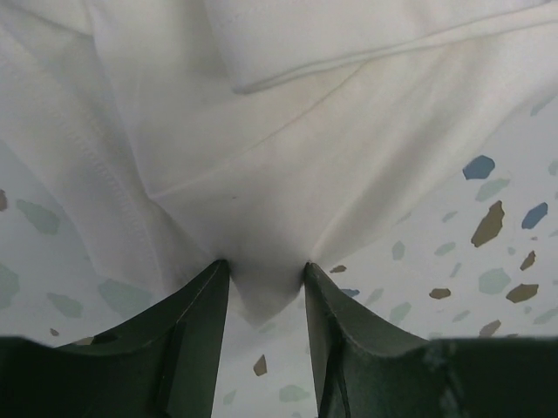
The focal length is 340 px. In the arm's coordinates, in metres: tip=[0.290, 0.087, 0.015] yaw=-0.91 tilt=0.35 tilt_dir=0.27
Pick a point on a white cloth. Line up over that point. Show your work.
White cloth: pixel (285, 174)
Going straight down, the gripper lands at: (264, 262)
Offset right in the image ≈ 0.008 m
Offset up in the image ≈ 0.042 m
Image right, in the arm's axes = (cos(yaw), sin(yaw)) = (cos(-0.91), sin(-0.91)) = (0.614, -0.790)
Image up, in the arm's axes = (-sin(yaw), cos(yaw)) = (0.790, 0.614)
Move = offset right × image right + offset up × image up = 0.008 × (0.614, -0.790) + 0.042 × (0.790, 0.614) = (0.038, 0.019) m
Goal = tip + move = (0.290, 0.087) + (0.038, 0.019) = (0.328, 0.106) m
Length of the move = √(0.038² + 0.019²) = 0.042 m
Lined up to begin with (within 0.02 m)? 0.042 ≥ 0.02, so no
